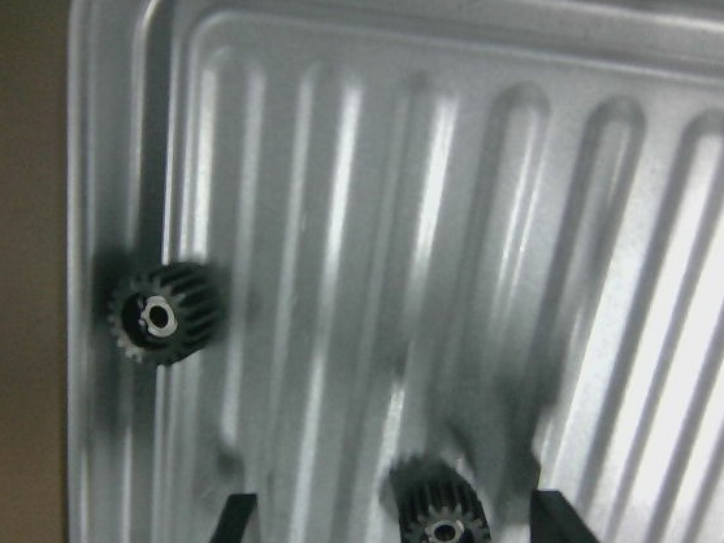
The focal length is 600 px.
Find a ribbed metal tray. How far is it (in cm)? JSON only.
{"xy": [477, 207], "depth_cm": 13.4}
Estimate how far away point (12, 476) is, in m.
0.159
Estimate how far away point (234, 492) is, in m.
0.157
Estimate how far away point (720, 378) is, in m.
0.144
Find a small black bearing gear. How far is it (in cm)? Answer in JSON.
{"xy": [165, 308], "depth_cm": 13.2}
